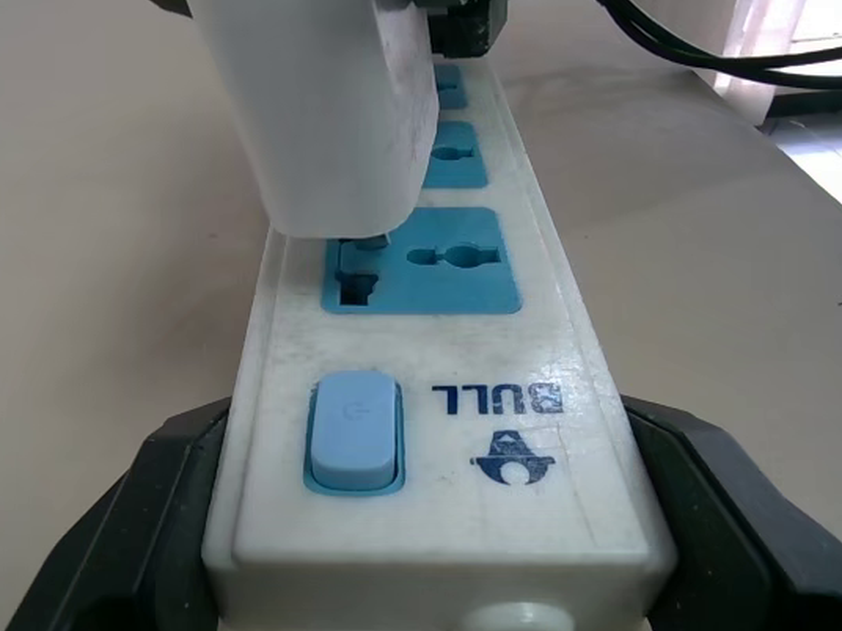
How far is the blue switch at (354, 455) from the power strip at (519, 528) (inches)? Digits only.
0.9
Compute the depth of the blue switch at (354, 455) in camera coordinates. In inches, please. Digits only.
3.1
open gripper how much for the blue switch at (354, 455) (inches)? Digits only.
0.4
